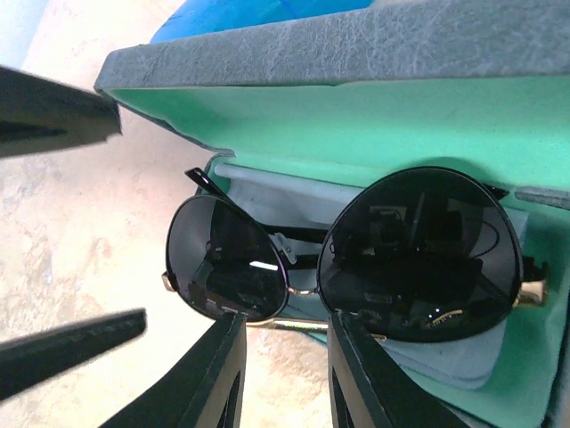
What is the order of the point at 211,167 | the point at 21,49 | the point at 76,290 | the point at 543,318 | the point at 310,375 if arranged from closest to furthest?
the point at 543,318 → the point at 310,375 → the point at 211,167 → the point at 76,290 → the point at 21,49

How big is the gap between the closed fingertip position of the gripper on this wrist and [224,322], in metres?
0.019

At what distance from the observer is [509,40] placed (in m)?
0.052

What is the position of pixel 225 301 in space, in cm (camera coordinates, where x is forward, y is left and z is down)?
(14.2, 2.4, 3.6)

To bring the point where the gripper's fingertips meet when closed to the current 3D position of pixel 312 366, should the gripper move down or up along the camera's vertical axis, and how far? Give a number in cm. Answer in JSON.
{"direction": "down", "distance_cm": 2.9}

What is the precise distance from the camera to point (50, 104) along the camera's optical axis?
0.080 metres

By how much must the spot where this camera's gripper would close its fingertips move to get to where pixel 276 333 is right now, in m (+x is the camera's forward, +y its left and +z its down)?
(0.058, 0.004, 0.020)

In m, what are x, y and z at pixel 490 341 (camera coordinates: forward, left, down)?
(0.105, -0.062, 0.039)

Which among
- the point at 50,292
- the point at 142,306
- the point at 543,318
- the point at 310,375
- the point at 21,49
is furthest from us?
the point at 21,49

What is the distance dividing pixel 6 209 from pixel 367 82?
0.458m

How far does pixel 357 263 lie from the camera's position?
11.6 centimetres

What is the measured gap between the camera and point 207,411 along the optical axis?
0.054 meters

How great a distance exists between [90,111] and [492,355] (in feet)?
0.432

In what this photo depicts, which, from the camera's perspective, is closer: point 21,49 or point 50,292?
point 50,292

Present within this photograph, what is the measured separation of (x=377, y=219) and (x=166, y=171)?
0.547 ft

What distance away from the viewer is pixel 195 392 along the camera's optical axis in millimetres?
56

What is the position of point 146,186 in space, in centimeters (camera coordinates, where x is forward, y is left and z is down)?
(24.3, 9.7, -1.8)

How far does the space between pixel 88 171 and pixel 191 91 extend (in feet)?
0.785

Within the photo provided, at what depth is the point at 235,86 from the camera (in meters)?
0.088

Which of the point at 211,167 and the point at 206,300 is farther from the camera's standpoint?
the point at 211,167

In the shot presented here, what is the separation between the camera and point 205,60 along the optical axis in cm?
9.4

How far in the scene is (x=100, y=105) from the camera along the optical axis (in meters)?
0.087

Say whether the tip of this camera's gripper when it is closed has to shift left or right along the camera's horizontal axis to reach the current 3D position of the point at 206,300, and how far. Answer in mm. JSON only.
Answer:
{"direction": "left", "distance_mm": 34}

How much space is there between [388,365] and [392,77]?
0.053 metres

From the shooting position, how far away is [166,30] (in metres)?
0.204

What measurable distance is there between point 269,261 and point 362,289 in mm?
36

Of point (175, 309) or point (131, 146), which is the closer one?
point (175, 309)
